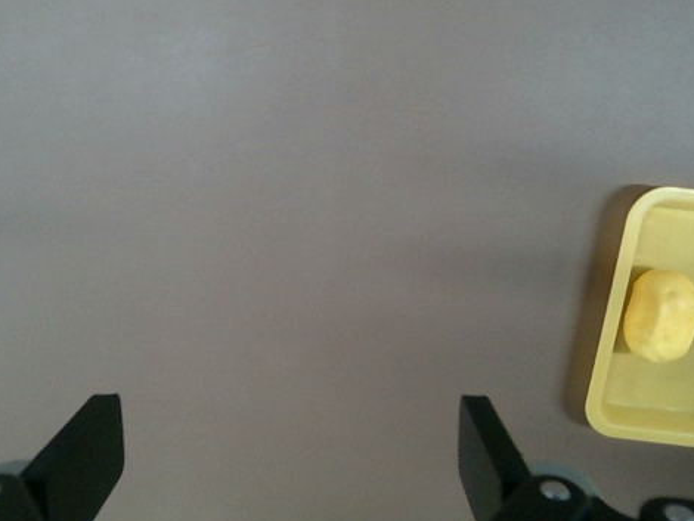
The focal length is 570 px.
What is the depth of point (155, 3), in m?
0.545
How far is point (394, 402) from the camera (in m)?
0.615
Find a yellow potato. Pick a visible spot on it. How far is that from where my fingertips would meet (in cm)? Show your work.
Where the fingertips would meet: pixel (291, 433), depth ≈ 16.4 cm
Yellow potato: pixel (663, 313), depth ≈ 53.9 cm
Forward = object depth - fingertip depth = 53.9 - 16.4 = 37.5 cm
Right of the fingertips ≈ 32.9 cm
Down from the fingertips ≈ 2.9 cm
Distance = sqrt(forward^2 + right^2 + down^2) = sqrt(37.5^2 + 32.9^2 + 2.9^2) = 50.0 cm
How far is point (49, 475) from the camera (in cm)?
11.5
